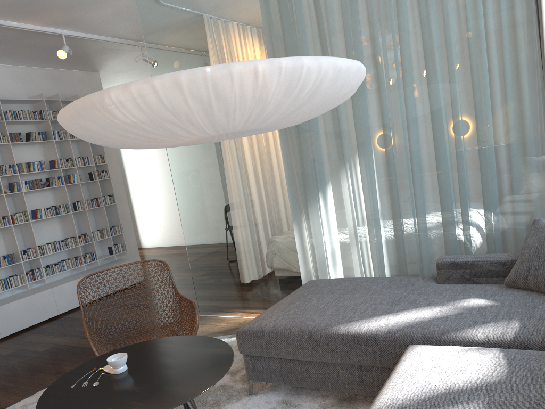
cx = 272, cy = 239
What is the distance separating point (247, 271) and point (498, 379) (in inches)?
101

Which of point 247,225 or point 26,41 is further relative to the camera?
point 26,41

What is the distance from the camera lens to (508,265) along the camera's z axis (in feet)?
8.41

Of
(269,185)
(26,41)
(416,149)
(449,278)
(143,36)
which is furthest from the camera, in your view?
(26,41)

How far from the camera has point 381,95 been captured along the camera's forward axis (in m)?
3.06

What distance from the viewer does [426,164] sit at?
119 inches

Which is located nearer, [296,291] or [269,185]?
[296,291]

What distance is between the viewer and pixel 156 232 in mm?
9049

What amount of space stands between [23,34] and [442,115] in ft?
12.4

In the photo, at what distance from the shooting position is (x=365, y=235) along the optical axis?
10.9 feet

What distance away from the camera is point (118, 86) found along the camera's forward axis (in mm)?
1683

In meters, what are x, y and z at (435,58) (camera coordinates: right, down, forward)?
(0.98, -1.10, 2.84)

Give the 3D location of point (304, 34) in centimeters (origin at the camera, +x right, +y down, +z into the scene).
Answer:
(22, -141, 323)

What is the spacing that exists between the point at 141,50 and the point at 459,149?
3794mm

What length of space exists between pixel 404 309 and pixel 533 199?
3.59ft

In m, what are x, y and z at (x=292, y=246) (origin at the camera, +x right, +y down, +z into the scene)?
(0.16, 0.05, 3.67)

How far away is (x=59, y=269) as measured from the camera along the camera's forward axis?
5374mm

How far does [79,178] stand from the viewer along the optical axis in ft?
18.5

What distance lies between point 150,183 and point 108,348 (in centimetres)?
595

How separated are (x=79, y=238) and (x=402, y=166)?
409cm

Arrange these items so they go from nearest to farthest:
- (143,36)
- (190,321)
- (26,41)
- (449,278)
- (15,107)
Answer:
(449,278)
(190,321)
(143,36)
(26,41)
(15,107)

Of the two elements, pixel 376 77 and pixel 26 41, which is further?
pixel 26 41

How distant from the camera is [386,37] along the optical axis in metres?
2.96
